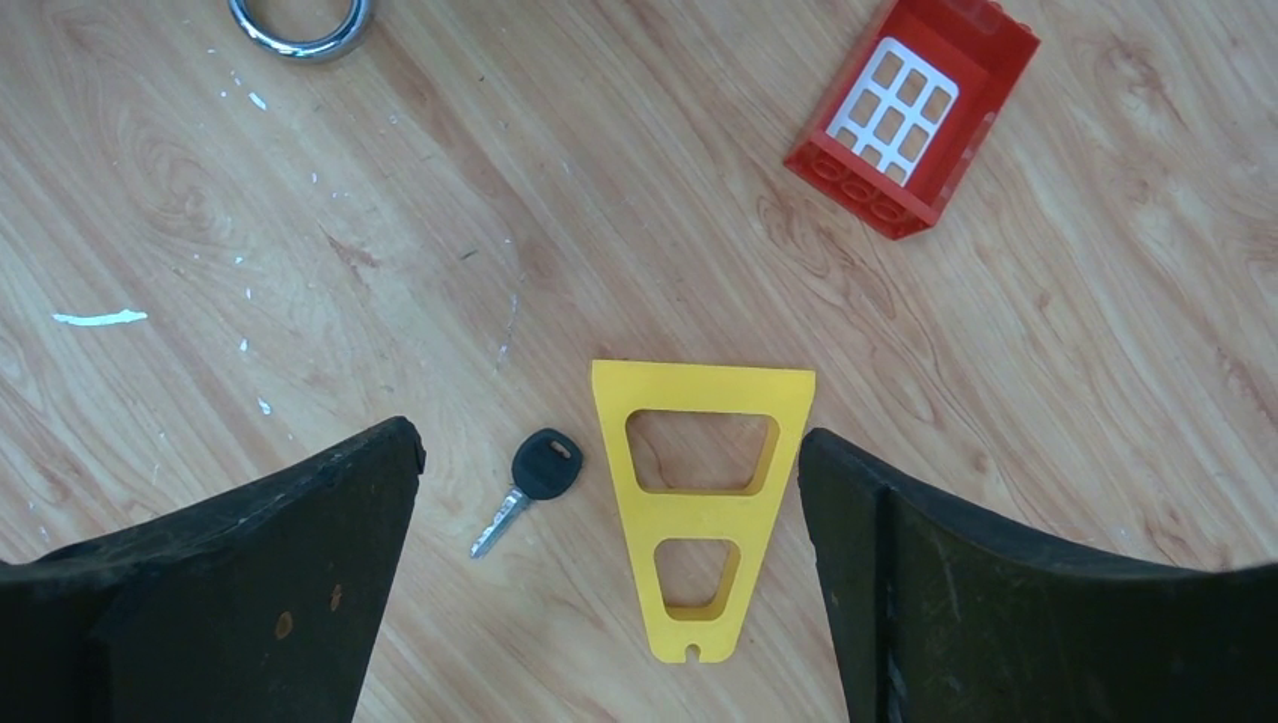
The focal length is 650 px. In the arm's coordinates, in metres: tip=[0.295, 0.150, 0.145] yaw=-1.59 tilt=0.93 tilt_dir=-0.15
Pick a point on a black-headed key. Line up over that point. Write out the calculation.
Black-headed key: pixel (547, 458)
Going straight down, the gripper lands at: (572, 413)
Offset right in the image ≈ -0.011 m
Offset up in the image ≈ -0.019 m
Image right, in the arm's axes = (cos(yaw), sin(yaw)) = (cos(-1.59), sin(-1.59)) = (-0.019, -1.000)
Image up, in the arm's axes = (-sin(yaw), cos(yaw)) = (1.000, -0.019)
Move = offset right × image right + offset up × image up = -0.011 × (-0.019, -1.000) + (-0.019) × (1.000, -0.019) = (-0.019, 0.011) m
Goal = tip + move = (0.295, 0.150) + (-0.019, 0.011) = (0.276, 0.161) m
Distance to move = √((-0.019)² + 0.011²) = 0.022 m
Lined up before moving (within 0.02 m)? 0.022 ≥ 0.02, so no
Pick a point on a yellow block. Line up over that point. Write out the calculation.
Yellow block: pixel (730, 515)
Going straight down, the gripper lands at: (572, 413)
Offset right in the image ≈ 0.065 m
Offset up in the image ≈ -0.044 m
Image right, in the arm's axes = (cos(yaw), sin(yaw)) = (cos(-1.59), sin(-1.59)) = (-0.019, -1.000)
Image up, in the arm's axes = (-sin(yaw), cos(yaw)) = (1.000, -0.019)
Move = offset right × image right + offset up × image up = 0.065 × (-0.019, -1.000) + (-0.044) × (1.000, -0.019) = (-0.045, -0.064) m
Goal = tip + move = (0.295, 0.150) + (-0.045, -0.064) = (0.250, 0.086) m
Distance to move = √((-0.045)² + (-0.064)²) = 0.078 m
Lined up before moving (within 0.02 m)? 0.078 ≥ 0.02, so no
